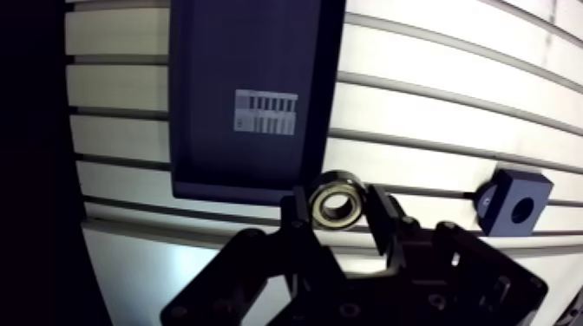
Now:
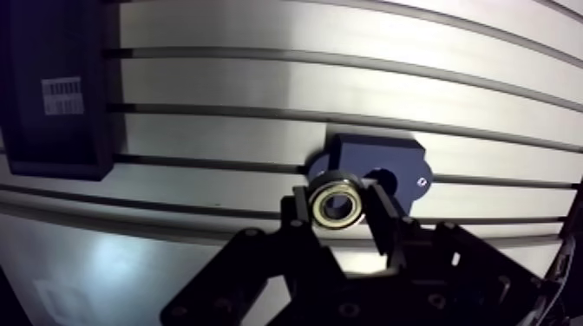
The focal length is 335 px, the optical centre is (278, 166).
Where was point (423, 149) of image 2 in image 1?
[552, 183]
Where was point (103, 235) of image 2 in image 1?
hidden
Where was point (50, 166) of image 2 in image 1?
[244, 191]
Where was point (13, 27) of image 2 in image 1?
[196, 18]
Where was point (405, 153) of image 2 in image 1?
[542, 186]
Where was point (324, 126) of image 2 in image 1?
[495, 163]
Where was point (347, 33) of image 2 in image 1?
[523, 93]
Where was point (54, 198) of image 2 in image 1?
[212, 219]
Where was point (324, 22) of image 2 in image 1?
[512, 83]
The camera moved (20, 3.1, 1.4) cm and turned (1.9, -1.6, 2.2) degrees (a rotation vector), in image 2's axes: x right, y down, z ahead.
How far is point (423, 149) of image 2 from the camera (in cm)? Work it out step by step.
Same point in image 1: (552, 183)
Lens distortion: too large to triangulate
Estimated depth ≈ 26.3 cm
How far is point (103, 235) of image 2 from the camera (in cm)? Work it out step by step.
Same point in image 1: hidden, so can't triangulate
Estimated depth ≈ 31.6 cm
